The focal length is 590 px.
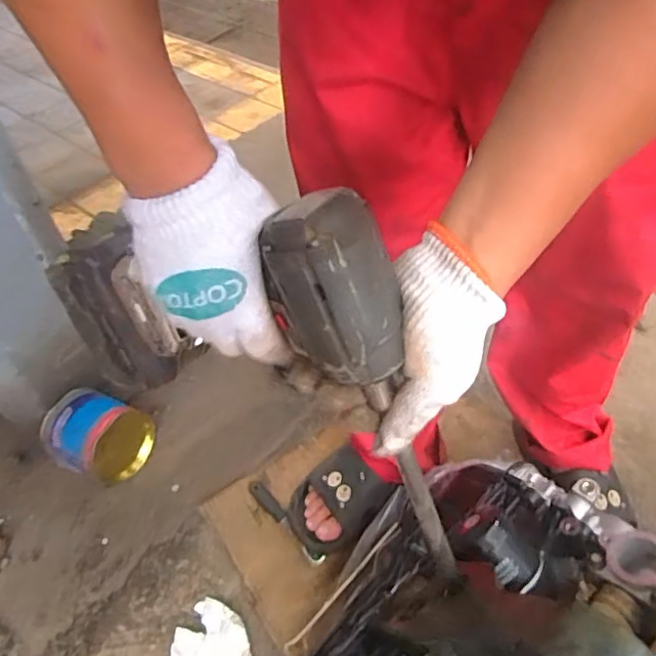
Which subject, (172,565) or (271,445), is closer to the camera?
(172,565)

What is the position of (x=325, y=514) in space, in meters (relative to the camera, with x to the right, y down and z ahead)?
(-0.002, 0.265, 0.852)

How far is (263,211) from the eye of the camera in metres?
0.368

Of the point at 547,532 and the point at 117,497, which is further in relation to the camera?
the point at 117,497

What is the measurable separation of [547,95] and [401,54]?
0.723 ft

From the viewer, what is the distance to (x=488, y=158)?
342mm

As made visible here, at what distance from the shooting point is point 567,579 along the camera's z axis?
0.585 metres

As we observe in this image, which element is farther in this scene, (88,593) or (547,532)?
(88,593)

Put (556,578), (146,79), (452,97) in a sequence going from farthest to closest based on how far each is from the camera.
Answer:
1. (556,578)
2. (452,97)
3. (146,79)

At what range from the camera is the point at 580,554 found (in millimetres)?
603

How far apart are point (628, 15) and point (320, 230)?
18.7 centimetres

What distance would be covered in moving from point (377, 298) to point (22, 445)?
856 millimetres

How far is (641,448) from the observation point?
0.940m

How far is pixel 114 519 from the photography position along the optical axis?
35.60 inches

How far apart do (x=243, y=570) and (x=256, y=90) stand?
1356 millimetres

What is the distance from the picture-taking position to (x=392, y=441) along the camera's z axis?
0.393m

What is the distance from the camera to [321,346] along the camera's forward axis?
0.355 meters

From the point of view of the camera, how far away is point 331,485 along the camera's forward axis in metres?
0.858

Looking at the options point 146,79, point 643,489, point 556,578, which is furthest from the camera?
point 643,489

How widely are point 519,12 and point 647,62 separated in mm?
196

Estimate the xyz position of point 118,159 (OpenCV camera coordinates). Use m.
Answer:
(-0.124, -0.101, 0.354)

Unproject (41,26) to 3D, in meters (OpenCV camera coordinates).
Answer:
(-0.161, -0.170, 0.335)

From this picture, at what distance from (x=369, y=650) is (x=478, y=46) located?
0.551 metres
